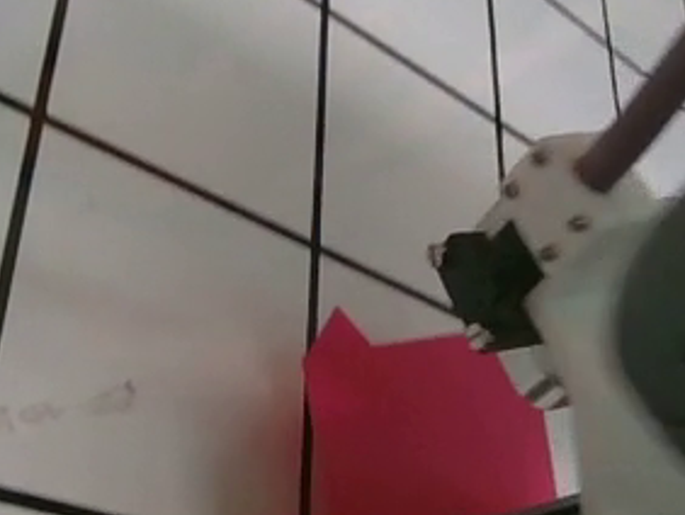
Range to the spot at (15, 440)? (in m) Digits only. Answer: 0.213
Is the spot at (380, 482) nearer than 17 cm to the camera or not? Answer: Nope
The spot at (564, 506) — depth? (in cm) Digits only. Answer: 18.6
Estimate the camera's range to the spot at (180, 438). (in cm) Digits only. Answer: 24.7
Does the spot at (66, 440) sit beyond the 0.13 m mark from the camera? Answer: Yep
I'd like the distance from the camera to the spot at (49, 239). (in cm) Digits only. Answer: 23.8
